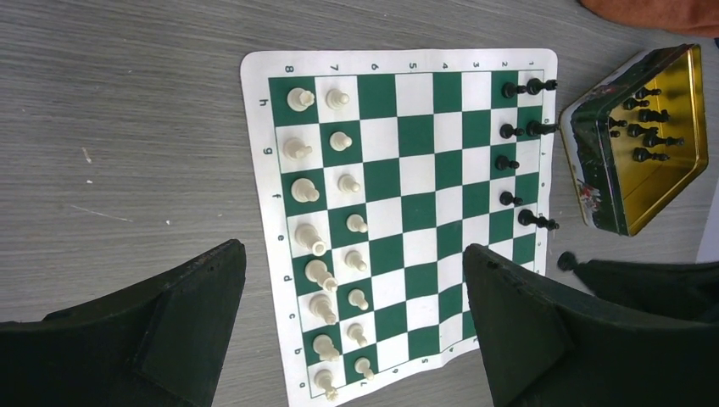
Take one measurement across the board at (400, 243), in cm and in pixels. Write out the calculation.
Physical span ≈ 33.1 cm
Edges: (398, 51), (402, 377)
Span in the image = √((402 - 398)² + (377 - 51)²) = 326 px
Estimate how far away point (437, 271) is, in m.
0.387
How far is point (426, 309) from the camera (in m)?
0.391
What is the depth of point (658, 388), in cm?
5.6
